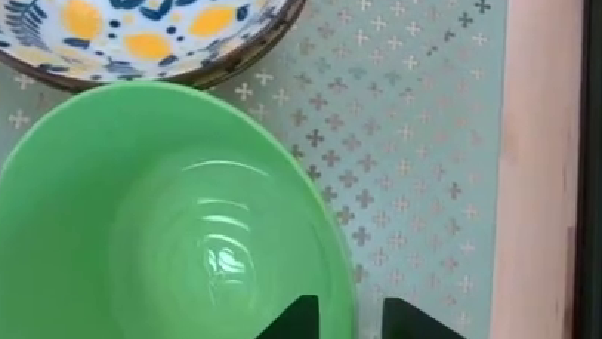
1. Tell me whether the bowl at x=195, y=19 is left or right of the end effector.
left
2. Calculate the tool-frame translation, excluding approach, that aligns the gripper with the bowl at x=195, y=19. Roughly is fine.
left by 2 inches / up by 3 inches
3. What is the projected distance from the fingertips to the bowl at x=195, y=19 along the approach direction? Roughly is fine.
approximately 4 inches
